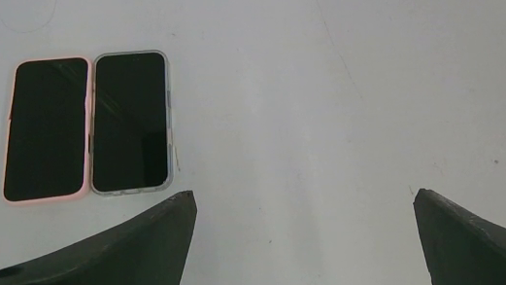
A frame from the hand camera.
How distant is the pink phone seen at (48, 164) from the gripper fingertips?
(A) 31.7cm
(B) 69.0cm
A
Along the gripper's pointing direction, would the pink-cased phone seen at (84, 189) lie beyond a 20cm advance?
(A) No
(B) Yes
A
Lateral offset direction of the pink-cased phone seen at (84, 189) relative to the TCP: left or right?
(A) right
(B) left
B
